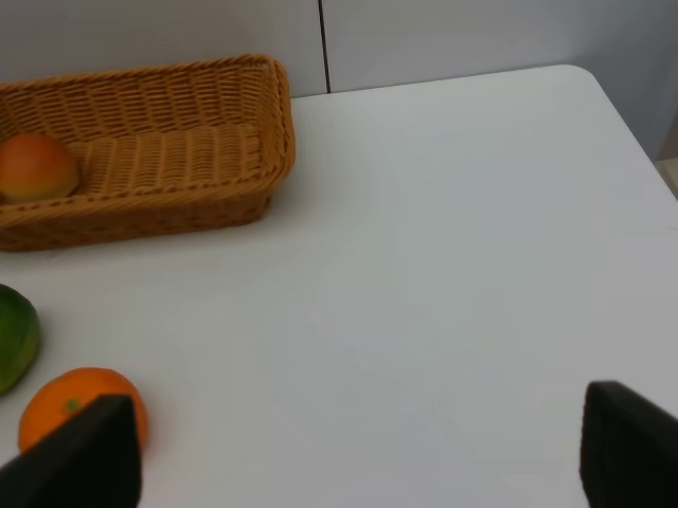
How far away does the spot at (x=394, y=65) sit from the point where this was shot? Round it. 0.66m
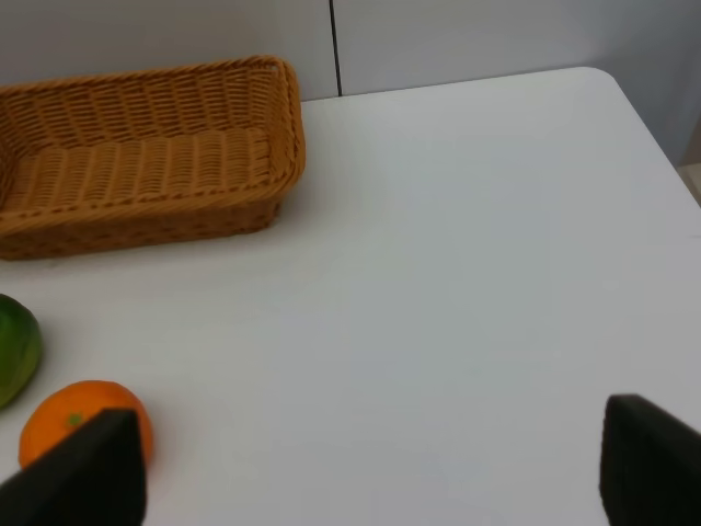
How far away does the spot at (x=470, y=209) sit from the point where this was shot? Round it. 0.55m
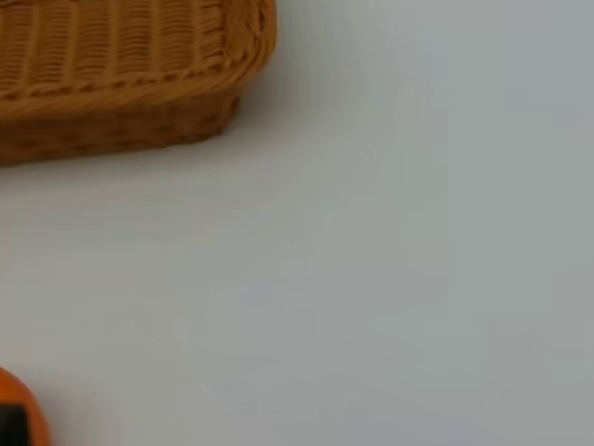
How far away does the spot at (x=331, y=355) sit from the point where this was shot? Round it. 0.45m
